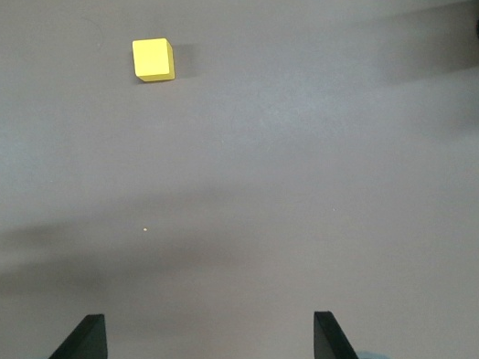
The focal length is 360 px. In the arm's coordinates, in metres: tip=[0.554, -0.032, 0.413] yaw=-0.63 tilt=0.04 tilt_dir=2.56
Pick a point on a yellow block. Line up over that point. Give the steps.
Yellow block: pixel (153, 54)
Spot straight below the gripper: (233, 196)
Error right in the picture ~ -0.109 m
Error up in the picture ~ 0.214 m
Picture right, in the arm's axes = (cos(yaw), sin(yaw)) = (cos(-0.63), sin(-0.63)) = (0.808, -0.589)
Picture up, in the arm's axes = (-sin(yaw), cos(yaw)) = (0.589, 0.808)
Move = error right * picture right + error up * picture up = -0.109 * (0.808, -0.589) + 0.214 * (0.589, 0.808) = (0.038, 0.237) m
New position = tip + move = (0.554, -0.032) + (0.038, 0.237) = (0.592, 0.205) m
Distance to move = sqrt(0.038**2 + 0.237**2) = 0.240 m
Lined up before the move (within 0.02 m)? 0.240 >= 0.02, so no
